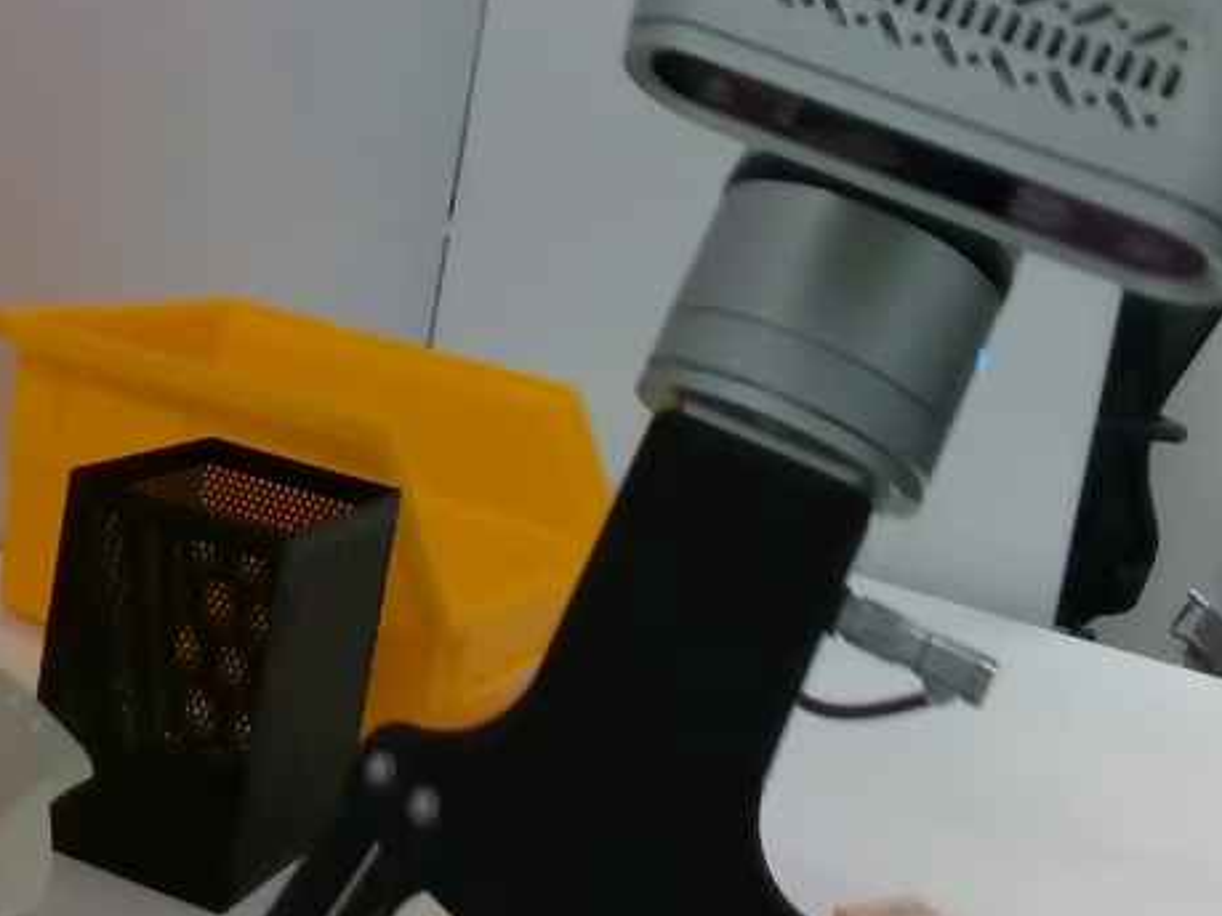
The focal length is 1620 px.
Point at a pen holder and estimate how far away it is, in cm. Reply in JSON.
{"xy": [214, 701], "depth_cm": 44.6}
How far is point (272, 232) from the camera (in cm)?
86.1
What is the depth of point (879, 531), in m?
0.934
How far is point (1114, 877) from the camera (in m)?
0.575
